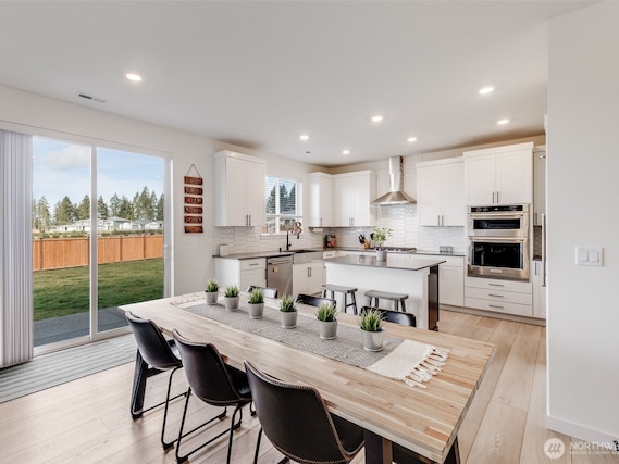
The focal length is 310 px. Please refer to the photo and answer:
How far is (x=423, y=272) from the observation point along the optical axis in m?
3.52

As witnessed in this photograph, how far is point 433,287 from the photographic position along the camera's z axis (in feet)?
12.6

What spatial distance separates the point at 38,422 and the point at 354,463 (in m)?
2.20

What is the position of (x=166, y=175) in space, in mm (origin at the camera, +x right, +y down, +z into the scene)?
(-2019, -799, 4226)

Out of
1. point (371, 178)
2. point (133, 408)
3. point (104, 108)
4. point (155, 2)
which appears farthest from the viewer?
point (371, 178)

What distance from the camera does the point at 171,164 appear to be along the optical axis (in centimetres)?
424

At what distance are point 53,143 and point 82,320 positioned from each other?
2.35m

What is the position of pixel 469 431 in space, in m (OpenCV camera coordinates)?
(1.07, 1.35, 2.11)

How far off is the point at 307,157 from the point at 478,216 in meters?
3.18

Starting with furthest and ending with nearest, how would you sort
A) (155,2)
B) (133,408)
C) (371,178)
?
(371,178) → (133,408) → (155,2)

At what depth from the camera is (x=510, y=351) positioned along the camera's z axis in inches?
136

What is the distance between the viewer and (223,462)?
1.77 metres

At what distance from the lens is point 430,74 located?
280cm

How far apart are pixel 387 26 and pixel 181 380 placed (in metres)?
3.31

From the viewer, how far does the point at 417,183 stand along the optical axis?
5.71 meters

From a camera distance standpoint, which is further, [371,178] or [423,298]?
[371,178]

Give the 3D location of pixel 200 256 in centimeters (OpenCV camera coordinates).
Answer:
(-166, 38, 458)

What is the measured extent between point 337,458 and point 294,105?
3284mm

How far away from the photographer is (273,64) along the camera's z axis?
8.45 ft

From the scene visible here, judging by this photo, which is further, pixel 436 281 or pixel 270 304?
pixel 436 281

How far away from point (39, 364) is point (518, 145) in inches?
253

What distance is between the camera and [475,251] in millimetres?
4828
